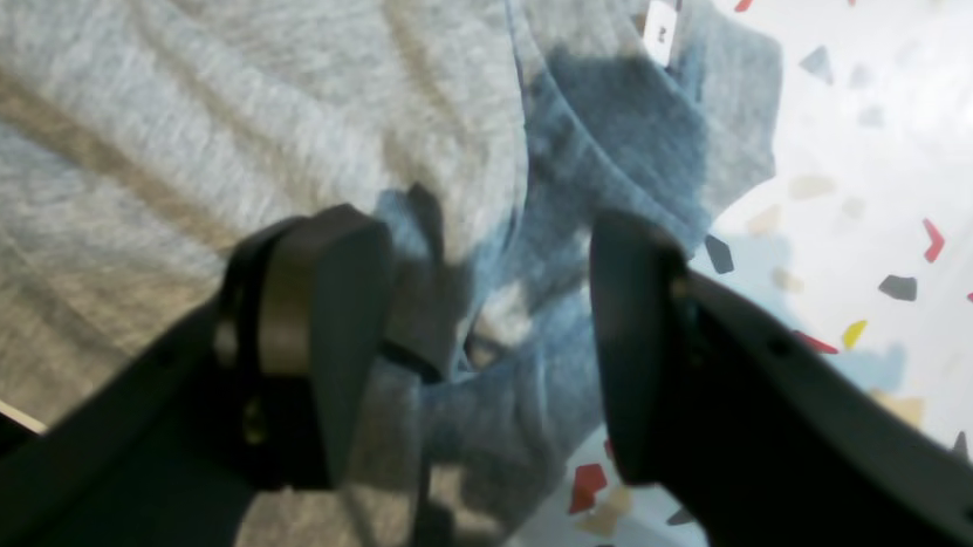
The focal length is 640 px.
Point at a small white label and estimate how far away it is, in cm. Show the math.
Pixel: (660, 32)
Edge pixels: (653, 61), (664, 0)
Size in pixels = √((664 − 653)² + (61 − 0)²) = 62 px
Physical size ≈ 1.7 cm
Distance = focal length × physical size / size in pixels = 640 × 1.7 / 62 = 17.5 cm
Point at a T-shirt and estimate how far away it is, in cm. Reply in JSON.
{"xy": [212, 83], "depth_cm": 16.1}
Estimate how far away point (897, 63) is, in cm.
18.2
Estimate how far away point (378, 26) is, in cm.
16.4
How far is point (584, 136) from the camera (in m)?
0.166
